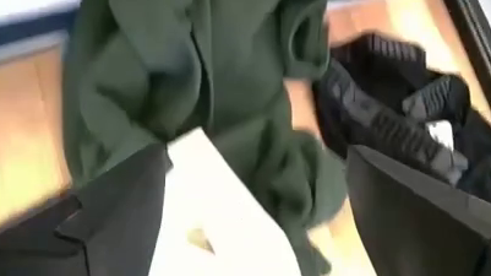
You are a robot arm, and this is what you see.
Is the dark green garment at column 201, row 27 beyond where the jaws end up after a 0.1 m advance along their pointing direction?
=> yes
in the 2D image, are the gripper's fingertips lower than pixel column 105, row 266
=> no
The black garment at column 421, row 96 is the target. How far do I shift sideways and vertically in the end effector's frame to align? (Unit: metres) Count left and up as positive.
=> -0.220, -0.105
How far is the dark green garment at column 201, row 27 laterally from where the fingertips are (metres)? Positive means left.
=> 0.028
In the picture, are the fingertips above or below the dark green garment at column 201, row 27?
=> below
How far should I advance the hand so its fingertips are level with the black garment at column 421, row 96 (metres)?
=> 0.334
